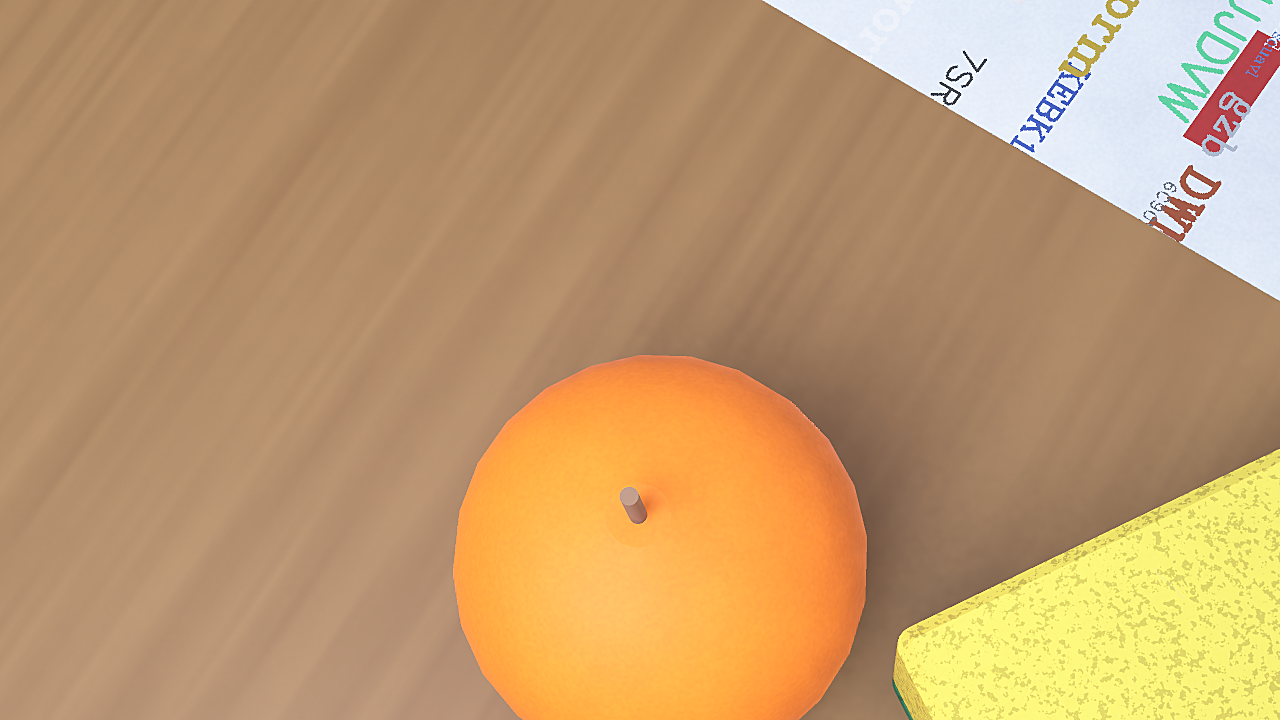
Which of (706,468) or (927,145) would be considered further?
(927,145)

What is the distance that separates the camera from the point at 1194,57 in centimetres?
30.9

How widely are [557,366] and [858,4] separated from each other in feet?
0.29

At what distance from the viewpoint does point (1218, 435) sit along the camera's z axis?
28.7 cm

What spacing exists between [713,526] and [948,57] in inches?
4.76

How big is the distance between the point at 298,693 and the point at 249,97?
11.4cm

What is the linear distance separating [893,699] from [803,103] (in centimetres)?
10.8

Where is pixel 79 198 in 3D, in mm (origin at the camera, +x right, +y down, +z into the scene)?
(-106, -30, 326)

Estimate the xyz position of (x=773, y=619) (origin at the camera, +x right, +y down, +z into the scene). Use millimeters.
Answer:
(18, 35, 235)

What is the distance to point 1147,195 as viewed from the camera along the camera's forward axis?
30.2cm

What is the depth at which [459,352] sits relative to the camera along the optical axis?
1.008 feet

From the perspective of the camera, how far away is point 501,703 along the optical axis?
286 mm

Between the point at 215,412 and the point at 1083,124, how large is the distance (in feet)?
0.53

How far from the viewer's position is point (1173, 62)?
309 millimetres

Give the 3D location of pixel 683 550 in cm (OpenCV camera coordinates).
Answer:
(0.6, 2.6, 23.3)

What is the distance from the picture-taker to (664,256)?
30.9 cm

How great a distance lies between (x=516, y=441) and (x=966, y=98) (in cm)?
11.5

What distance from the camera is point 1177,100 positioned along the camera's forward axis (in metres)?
0.31

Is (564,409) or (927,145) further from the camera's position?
(927,145)

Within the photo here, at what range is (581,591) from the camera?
0.767 feet
